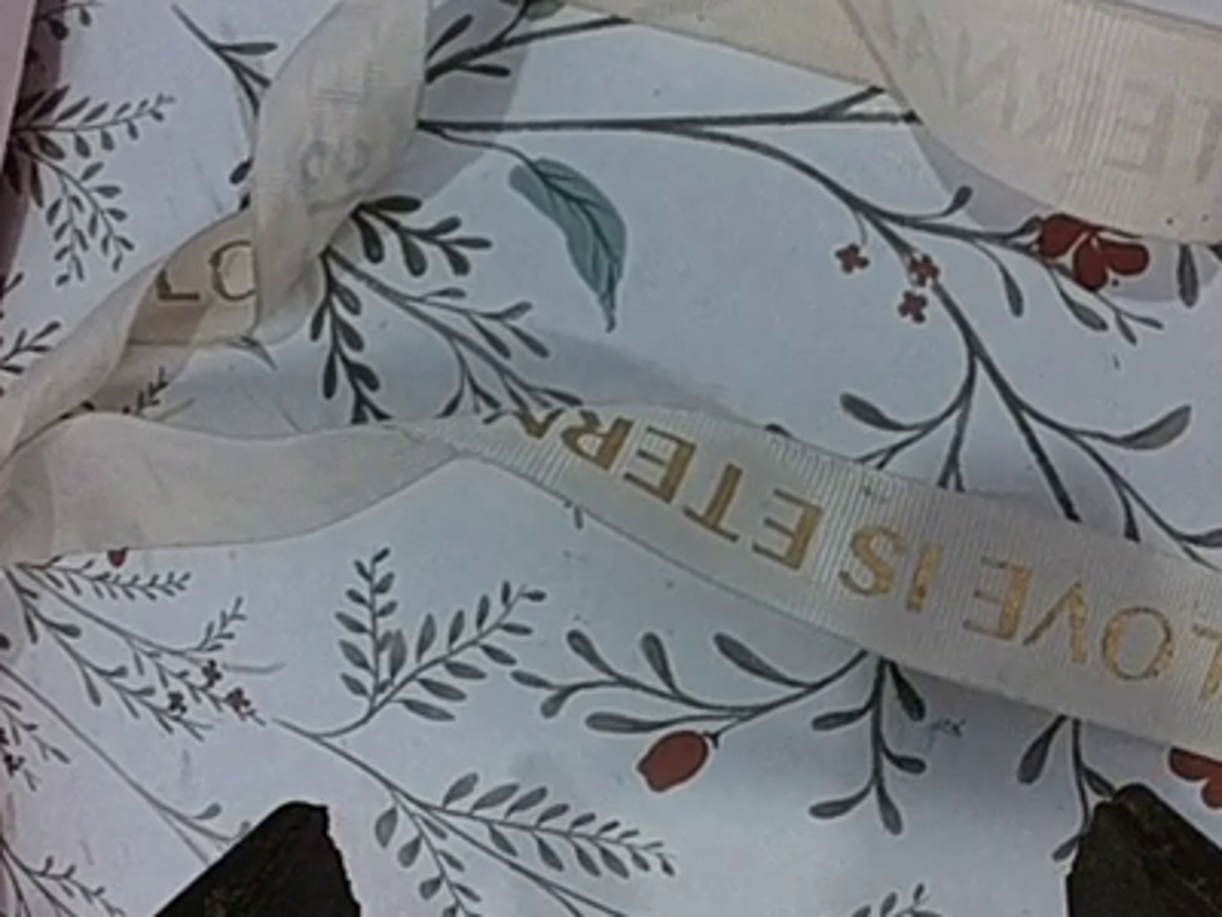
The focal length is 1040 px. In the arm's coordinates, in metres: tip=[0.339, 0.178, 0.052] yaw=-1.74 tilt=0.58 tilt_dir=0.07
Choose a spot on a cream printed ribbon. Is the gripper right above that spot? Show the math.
Cream printed ribbon: at (1116, 111)
Where the gripper would land: (757, 740)
Gap right in the picture ≈ 0.044 m
Gap up in the picture ≈ 0.075 m
Picture right, in the arm's axes = (cos(yaw), sin(yaw)) = (cos(-1.74), sin(-1.74)) = (-0.168, -0.986)
Picture up, in the arm's axes = (-sin(yaw), cos(yaw)) = (0.986, -0.168)
Move = gap right × picture right + gap up × picture up = 0.044 × (-0.168, -0.986) + 0.075 × (0.986, -0.168) = (0.067, -0.056) m
New position = tip + move = (0.339, 0.178) + (0.067, -0.056) = (0.406, 0.122) m
Distance to move = √(0.067² + (-0.056)²) = 0.087 m
Lined up (within 0.02 m)? 0.087 ≥ 0.02, so no
